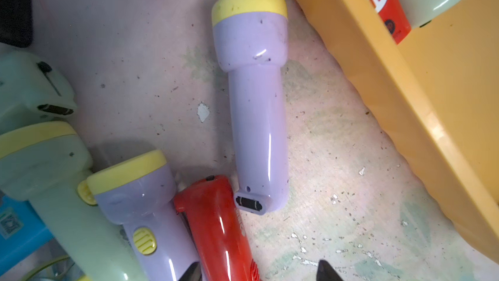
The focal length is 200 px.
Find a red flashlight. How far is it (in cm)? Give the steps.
Pixel: (224, 237)
Edge pixels: (199, 254), (245, 234)
Span in the image = sqrt((245 - 199)^2 + (254 - 234)^2) = 50 px
True span ≈ 3.4 cm
Depth = focal length * true span / span in the image = 200 * 3.4 / 50 = 13.6 cm
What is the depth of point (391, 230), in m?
0.176
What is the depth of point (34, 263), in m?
0.164
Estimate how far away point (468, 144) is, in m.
0.163
